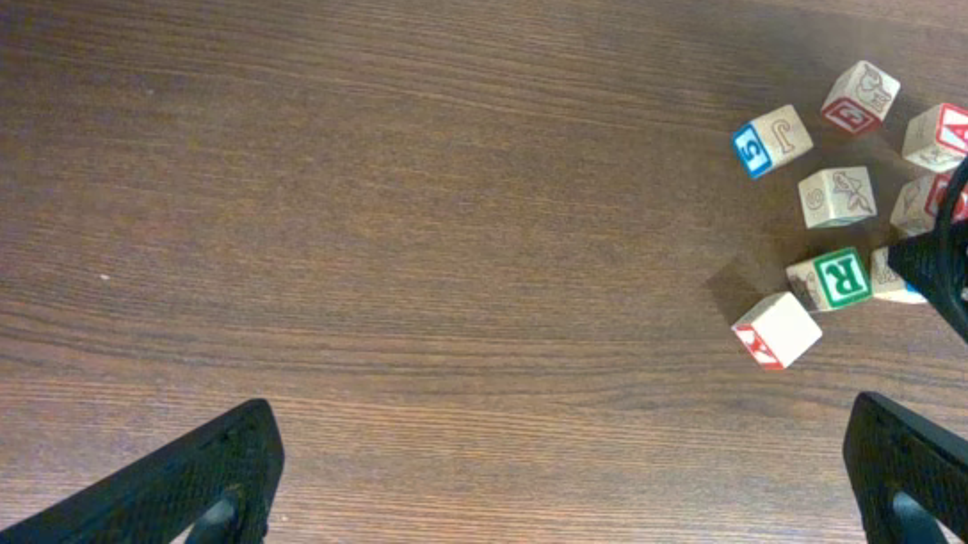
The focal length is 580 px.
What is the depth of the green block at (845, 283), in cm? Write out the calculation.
Real span ~ 3.0 cm
Edges: (834, 253), (853, 303)
Apparent span = sqrt((853 - 834)**2 + (303 - 253)**2) = 53 px
Distance = focal length * real span / apparent span = 580 * 3.0 / 53 = 32.8 cm
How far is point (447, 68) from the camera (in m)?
0.359
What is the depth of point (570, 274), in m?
0.340
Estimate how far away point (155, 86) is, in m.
0.333
